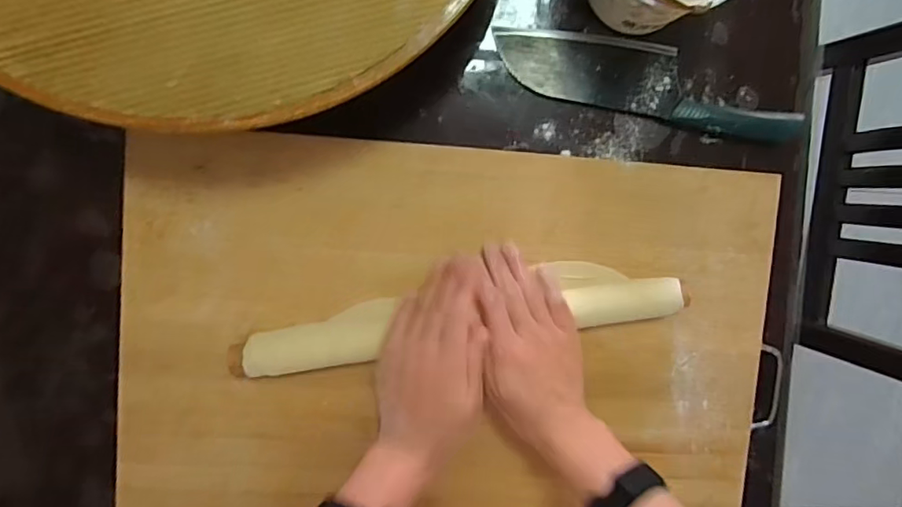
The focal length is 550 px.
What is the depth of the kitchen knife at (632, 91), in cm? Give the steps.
Edge pixels: (496, 46), (805, 116)
Real size across the line of sight ≈ 28.7 cm
Apparent size = √((805 − 496)² + (116 − 46)²) = 317 px
Depth = focal length × real size / apparent size = 550 × 28.7 / 317 = 49.8 cm
